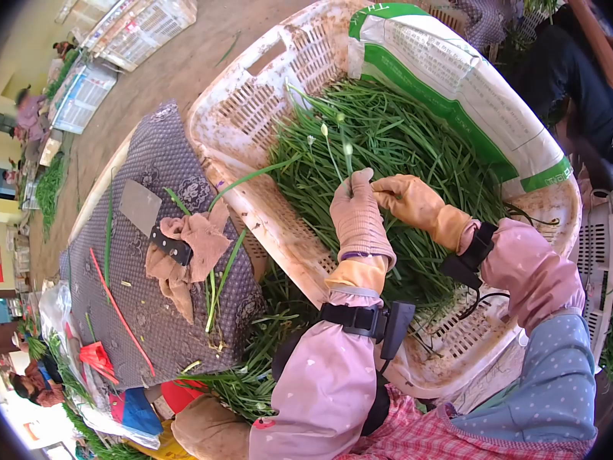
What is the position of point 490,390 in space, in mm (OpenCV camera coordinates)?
(597, 529, 451)

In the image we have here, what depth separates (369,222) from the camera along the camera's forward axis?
25.7cm

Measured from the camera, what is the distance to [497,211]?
0.417 m

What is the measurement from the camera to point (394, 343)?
0.755ft

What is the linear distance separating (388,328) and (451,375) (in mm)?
180

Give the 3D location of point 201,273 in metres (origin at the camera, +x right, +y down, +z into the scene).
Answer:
(-0.138, 0.057, 0.286)

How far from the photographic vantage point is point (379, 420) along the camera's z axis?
0.263 m

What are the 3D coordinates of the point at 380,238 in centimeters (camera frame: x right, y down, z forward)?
(8.2, 0.9, 25.2)

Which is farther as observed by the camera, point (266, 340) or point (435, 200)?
point (266, 340)

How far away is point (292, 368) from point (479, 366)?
280mm

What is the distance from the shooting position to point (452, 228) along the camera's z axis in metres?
0.275

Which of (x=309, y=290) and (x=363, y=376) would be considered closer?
(x=363, y=376)

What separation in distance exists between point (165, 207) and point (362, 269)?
0.321 m

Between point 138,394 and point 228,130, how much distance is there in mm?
981

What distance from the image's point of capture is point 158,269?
0.963ft

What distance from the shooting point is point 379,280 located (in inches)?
9.70

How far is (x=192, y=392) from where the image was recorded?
0.556m

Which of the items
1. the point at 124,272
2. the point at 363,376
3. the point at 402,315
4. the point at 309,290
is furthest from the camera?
the point at 124,272

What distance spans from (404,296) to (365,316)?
11.59 inches

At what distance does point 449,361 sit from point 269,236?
0.359 meters

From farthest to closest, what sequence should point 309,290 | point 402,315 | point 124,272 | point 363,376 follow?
1. point 124,272
2. point 309,290
3. point 402,315
4. point 363,376

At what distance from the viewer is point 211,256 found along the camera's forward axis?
11.48 inches
